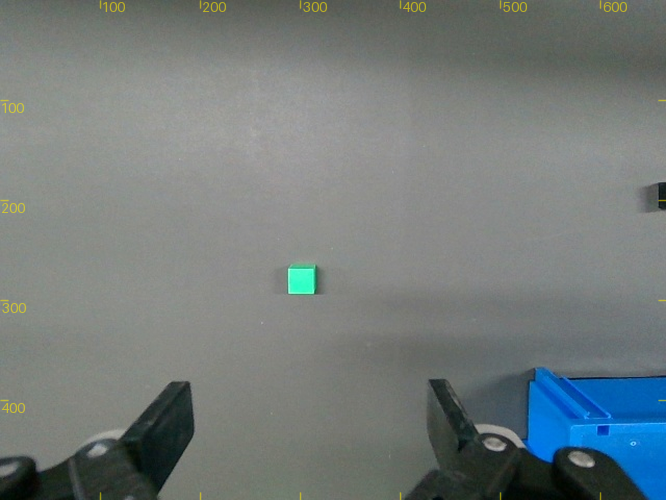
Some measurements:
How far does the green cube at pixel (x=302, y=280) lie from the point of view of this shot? I'd estimate 55.2 cm.
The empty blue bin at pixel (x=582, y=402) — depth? Roughly 49.3 cm.
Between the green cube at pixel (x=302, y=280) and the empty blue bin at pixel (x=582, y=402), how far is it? roughly 38.4 cm
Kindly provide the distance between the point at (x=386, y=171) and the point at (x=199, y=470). Roughly 53.3 cm in a straight line.
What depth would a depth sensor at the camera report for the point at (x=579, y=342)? About 58.1 cm from the camera.
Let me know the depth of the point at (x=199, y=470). Its depth is about 62.0 cm.
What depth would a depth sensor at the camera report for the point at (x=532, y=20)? Looks like 52.0 cm.
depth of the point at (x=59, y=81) The depth is 54.1 cm.
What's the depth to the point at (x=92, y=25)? Approximately 53.0 cm.
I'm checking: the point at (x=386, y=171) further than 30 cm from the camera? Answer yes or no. yes
